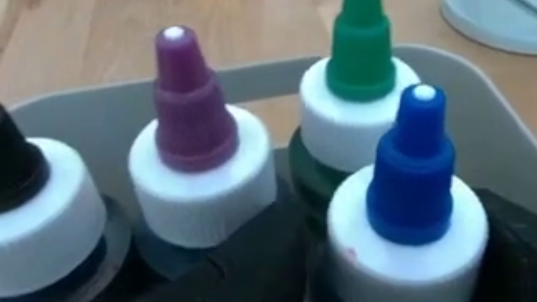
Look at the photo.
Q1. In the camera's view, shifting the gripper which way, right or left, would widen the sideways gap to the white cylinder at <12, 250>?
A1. right

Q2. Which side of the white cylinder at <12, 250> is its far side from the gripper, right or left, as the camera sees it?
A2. left

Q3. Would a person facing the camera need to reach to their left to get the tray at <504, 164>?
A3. yes

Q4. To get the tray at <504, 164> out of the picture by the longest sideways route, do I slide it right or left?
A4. left

